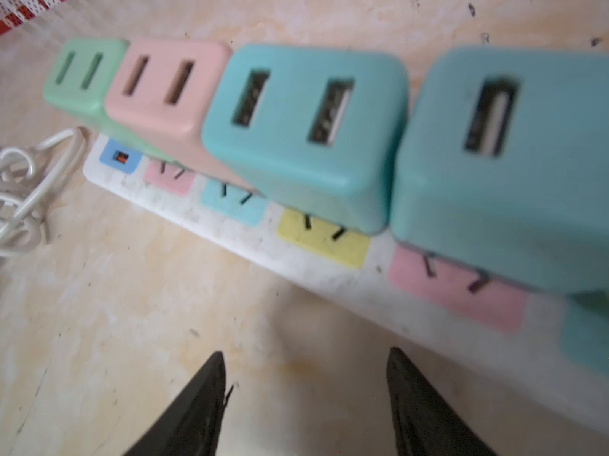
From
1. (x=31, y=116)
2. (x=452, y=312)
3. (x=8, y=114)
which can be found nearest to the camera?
(x=452, y=312)

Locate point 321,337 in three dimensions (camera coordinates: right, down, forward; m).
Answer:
(0.007, 0.045, 0.113)

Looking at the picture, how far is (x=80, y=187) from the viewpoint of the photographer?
7.86 inches

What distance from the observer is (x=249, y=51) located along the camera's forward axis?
62mm

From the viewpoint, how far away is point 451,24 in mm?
129

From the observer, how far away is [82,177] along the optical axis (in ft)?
0.662

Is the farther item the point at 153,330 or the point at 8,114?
the point at 8,114

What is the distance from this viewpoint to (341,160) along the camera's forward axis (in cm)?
4.9

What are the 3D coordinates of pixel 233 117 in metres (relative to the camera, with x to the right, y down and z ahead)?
(-0.017, -0.024, 0.060)

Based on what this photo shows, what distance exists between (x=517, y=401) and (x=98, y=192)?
0.261m

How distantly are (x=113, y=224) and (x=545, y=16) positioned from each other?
0.264 m

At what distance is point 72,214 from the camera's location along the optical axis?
19.5cm

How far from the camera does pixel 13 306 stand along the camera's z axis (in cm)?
19.1

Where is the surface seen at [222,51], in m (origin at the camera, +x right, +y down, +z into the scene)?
(-0.022, -0.044, 0.067)

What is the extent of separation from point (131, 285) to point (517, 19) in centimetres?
24.4

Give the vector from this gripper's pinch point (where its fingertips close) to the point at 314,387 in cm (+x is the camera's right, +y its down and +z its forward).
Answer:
(0.5, 1.4, 1.3)

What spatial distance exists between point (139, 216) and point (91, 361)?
3.37 inches

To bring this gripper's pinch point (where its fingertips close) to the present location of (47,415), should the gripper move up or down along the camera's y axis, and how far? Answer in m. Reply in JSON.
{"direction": "down", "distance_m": 0.057}

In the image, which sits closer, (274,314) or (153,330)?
(274,314)

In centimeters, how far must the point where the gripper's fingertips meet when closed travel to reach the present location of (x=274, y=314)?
3.2

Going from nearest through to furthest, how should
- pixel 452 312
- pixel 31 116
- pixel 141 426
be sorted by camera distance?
1. pixel 452 312
2. pixel 141 426
3. pixel 31 116

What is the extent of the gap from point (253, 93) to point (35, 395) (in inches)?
9.00

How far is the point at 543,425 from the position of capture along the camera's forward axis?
0.274 ft

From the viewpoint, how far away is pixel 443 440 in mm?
63

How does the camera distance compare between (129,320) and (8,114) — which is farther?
(8,114)

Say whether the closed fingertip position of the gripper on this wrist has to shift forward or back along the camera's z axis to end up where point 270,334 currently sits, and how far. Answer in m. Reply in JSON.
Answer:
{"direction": "forward", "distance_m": 0.025}

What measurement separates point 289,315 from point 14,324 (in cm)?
21.9
